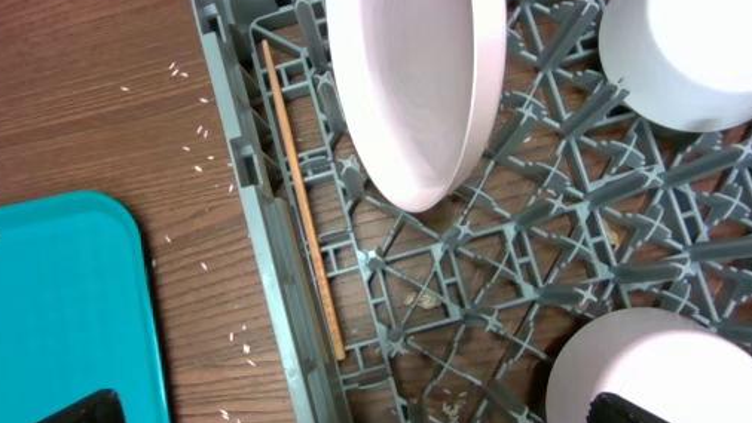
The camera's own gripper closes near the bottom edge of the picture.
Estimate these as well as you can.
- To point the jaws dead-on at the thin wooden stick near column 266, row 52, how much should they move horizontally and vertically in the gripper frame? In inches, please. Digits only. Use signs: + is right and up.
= -2.7, 2.0
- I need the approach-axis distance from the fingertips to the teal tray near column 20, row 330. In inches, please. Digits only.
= 9.3
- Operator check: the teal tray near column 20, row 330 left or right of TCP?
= left
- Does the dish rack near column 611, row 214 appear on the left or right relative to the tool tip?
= right
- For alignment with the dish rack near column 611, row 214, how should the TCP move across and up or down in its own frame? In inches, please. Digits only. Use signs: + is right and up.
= 6.9, -1.9
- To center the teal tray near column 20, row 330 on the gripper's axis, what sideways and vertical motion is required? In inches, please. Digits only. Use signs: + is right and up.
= -10.3, -5.8
